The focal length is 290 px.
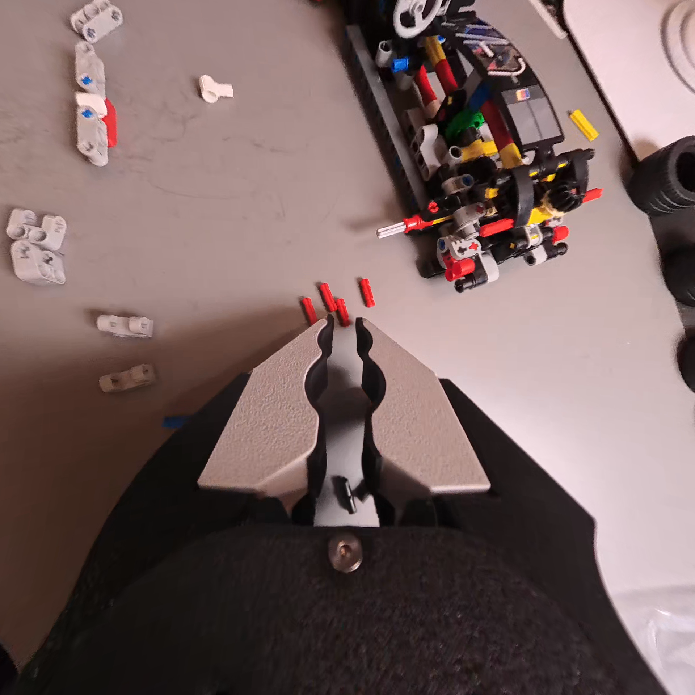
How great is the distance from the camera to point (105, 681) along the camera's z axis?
0.122 feet

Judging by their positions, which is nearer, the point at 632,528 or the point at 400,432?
the point at 400,432

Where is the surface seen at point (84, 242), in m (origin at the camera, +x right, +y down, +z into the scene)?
(-0.125, -0.050, 0.139)

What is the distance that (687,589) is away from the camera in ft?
0.590

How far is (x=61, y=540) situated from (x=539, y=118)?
27.3 centimetres

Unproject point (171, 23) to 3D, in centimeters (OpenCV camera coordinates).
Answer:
(-9.6, -17.6, 15.8)

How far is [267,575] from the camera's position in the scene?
1.84 inches

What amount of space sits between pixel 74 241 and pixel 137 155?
0.175 ft

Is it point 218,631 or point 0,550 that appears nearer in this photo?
point 218,631

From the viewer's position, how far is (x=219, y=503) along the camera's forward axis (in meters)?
0.060

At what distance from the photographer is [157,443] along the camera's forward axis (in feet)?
0.445

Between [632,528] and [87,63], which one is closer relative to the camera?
[87,63]

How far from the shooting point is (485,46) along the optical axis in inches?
5.10

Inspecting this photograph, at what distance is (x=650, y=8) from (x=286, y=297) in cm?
35.9

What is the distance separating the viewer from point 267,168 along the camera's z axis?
16.0 cm

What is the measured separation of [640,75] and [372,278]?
262mm

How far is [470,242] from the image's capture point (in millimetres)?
150

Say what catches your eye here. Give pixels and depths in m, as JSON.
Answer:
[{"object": "grey table", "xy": [225, 196], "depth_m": 0.154}, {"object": "black tyre", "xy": [667, 178], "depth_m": 0.183}, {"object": "part-built lego chassis", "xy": [485, 158], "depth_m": 0.157}]
